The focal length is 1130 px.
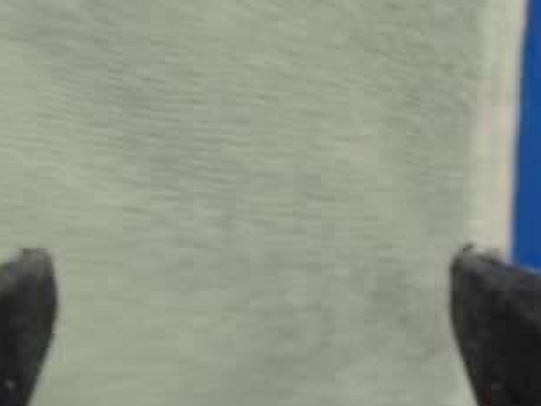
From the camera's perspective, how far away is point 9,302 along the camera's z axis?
0.462 ft

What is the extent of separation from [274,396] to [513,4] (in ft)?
0.332

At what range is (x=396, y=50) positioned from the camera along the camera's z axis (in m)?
0.255

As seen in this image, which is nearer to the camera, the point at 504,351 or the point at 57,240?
the point at 504,351

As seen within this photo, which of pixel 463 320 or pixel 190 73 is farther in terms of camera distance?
pixel 190 73

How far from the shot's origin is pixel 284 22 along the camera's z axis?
0.258 m

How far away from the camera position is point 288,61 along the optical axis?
0.257m

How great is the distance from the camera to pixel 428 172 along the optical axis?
251 mm

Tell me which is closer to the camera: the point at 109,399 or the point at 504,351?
the point at 504,351

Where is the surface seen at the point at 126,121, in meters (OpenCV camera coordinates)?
(-0.033, -0.019, 0.257)

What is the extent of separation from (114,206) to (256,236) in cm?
3.3

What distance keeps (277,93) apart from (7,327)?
127mm

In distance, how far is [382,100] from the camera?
25.4 centimetres

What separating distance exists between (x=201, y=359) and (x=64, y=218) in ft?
0.147

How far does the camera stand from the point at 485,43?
0.828 ft

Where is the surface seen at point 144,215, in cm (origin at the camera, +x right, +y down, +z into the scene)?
(-2.8, 0.3, 25.0)

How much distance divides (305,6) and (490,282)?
0.419 ft

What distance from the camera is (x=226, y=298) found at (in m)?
0.242

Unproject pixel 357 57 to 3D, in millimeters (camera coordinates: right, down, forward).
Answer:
(20, -33, 256)

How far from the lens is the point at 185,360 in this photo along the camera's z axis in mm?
238

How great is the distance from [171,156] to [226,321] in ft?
0.133
